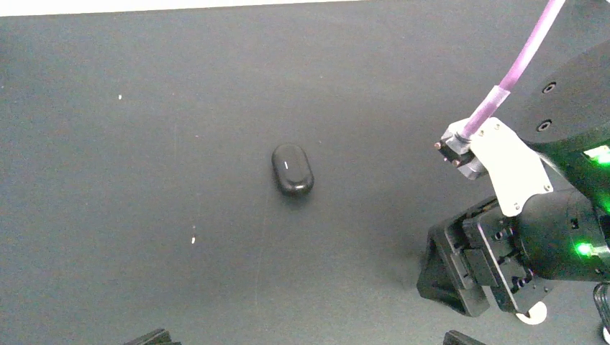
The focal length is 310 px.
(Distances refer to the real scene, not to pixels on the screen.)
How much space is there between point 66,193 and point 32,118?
0.128 m

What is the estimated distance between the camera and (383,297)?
29.8 centimetres

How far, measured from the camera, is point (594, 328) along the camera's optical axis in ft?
0.974

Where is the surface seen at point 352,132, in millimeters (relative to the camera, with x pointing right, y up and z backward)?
(57, 54, -401)

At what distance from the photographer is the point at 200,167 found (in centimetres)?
35.8

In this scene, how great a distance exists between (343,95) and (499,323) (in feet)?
1.040

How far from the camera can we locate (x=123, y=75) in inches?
16.71

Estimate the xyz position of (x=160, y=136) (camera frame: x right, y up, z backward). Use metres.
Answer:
(-0.177, 0.046, -0.376)

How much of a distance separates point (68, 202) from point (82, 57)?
0.769ft

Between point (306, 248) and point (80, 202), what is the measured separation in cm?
24.2

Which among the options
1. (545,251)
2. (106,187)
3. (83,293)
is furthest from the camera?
(106,187)

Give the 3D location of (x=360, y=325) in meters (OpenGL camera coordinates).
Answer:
(0.048, -0.137, -0.284)

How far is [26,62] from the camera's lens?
42.5 cm

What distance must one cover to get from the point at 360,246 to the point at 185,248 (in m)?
0.175

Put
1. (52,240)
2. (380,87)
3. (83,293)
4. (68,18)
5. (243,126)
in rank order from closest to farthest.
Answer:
(83,293), (52,240), (243,126), (380,87), (68,18)

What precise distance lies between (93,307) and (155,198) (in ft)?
0.369

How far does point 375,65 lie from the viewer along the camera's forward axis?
47.2 centimetres

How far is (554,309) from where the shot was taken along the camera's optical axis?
30.3 cm

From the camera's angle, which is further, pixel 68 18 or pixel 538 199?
pixel 68 18

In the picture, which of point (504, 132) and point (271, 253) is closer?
point (504, 132)

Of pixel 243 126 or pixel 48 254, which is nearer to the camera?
pixel 48 254

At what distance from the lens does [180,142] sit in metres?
0.373

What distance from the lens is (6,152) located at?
35.0cm
